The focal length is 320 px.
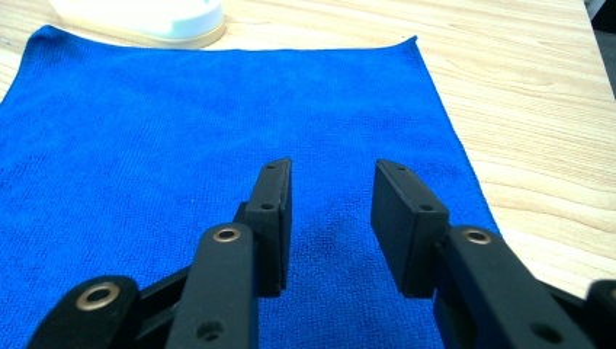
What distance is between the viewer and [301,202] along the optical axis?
6.70 inches

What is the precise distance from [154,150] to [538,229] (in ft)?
0.720

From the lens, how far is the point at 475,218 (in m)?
0.164

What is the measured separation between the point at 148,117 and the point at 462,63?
9.46 inches

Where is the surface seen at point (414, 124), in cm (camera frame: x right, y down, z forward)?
(7.0, -3.3, 20.5)

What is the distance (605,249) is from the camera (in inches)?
6.21

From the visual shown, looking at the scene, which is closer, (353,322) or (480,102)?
(353,322)

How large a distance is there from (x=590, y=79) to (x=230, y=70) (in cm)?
27.8

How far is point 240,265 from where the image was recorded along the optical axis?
6.3 centimetres

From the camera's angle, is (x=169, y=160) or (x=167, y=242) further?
(x=169, y=160)

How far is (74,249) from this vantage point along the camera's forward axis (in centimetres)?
15.2

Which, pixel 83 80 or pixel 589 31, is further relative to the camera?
pixel 589 31

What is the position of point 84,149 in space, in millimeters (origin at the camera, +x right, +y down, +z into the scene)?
(-134, -16, 189)

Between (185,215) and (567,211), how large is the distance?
0.206 m

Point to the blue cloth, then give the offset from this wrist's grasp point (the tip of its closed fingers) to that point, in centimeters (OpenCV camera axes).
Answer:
[180, 124], offset (-9.1, -4.1, 9.1)

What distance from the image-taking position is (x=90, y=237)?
156 mm

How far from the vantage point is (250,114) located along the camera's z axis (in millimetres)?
211

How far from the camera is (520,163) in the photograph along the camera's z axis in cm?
19.1
